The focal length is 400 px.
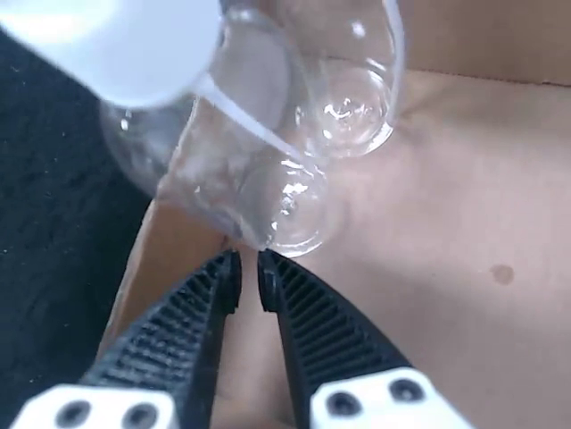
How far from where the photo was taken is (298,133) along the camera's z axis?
0.529 ft

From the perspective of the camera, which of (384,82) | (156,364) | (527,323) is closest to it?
(156,364)

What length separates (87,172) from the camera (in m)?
0.183

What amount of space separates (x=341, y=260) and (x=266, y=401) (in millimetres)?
56

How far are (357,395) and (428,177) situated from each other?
9.4cm

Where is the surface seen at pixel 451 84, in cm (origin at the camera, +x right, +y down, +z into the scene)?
(6.5, -4.7, 15.3)

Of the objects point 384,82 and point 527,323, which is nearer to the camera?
point 527,323

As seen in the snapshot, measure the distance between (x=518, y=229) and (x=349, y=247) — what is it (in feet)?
0.186

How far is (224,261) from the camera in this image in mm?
124

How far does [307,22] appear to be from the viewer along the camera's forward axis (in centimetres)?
14.6

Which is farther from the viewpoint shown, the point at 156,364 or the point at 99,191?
the point at 99,191

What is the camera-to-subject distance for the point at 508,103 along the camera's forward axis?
0.147m

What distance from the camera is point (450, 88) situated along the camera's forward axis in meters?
0.153

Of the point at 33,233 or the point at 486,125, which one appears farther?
the point at 33,233

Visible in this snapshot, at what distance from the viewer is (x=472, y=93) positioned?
15.1cm

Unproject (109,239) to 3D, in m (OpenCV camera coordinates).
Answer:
(-0.073, 0.013, 0.173)

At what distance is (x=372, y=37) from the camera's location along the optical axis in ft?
0.475

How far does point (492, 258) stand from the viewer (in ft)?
0.450

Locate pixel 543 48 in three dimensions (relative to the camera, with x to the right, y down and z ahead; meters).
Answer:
(0.081, -0.049, 0.125)

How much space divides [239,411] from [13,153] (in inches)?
6.25

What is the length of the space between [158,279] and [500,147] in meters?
0.126

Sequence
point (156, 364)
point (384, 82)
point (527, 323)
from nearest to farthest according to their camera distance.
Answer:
1. point (156, 364)
2. point (527, 323)
3. point (384, 82)

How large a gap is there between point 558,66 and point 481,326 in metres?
0.087
